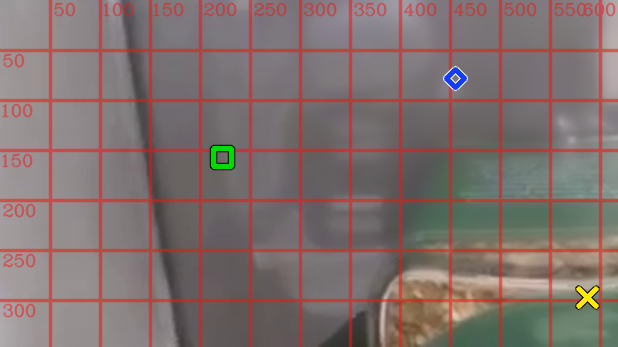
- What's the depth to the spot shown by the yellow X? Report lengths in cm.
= 6.6
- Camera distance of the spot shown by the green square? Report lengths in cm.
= 17.7
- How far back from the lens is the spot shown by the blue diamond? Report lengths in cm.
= 16.0
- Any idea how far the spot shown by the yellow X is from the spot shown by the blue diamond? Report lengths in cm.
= 9.9
